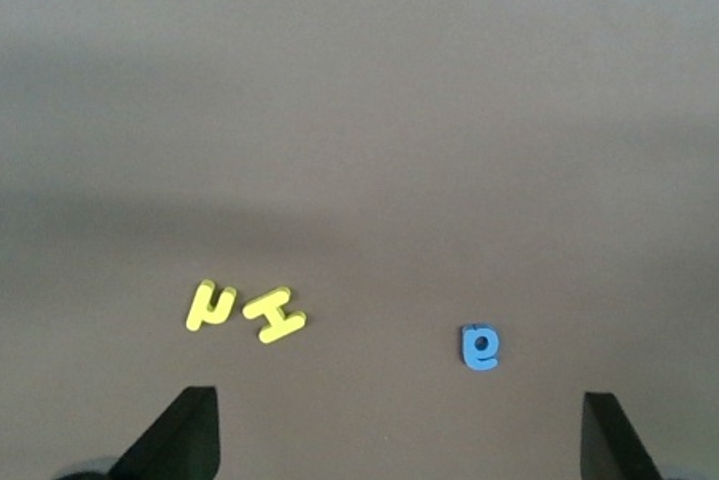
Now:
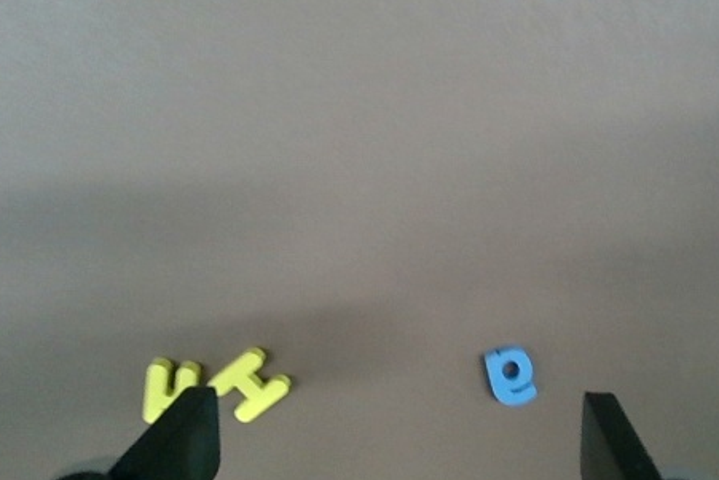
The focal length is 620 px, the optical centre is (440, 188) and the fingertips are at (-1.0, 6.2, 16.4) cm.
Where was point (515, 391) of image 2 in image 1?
[481, 360]
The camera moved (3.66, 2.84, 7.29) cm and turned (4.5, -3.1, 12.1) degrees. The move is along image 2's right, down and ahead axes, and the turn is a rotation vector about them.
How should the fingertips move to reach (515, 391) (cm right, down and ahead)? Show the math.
In image 1: (481, 360)
Lens distortion: small
With the camera's turn undone = (481, 360) rotated by (-4.5, 3.1, -12.1) degrees = (558, 398)
Parallax in x = 558 - 515 = 43 px
Pixels from centre = 558 - 440 = 118 px
Depth = (focal length · move right - pixels from centre · move ahead) / parallax = (620 · 3.66 - 118 · 7.29) / 43 = (2269.2 - 860.22) / 43 = 1408.98 / 43 = 32.8 cm
Right of the camera = (x - centre x) · depth / focal length = (515 - 440) · 32.8 / 620 = 4.0 cm
Down from the camera = (y - centre y) · depth / focal length = (391 - 188) · 32.8 / 620 = 10.7 cm
Offset = (right, down, depth) - fingertips = (4.0, 10.7, 32.8) - (-1.0, 6.2, 16.4) = (5.0, 4.5, 16.4) cm
Between the fingers? no
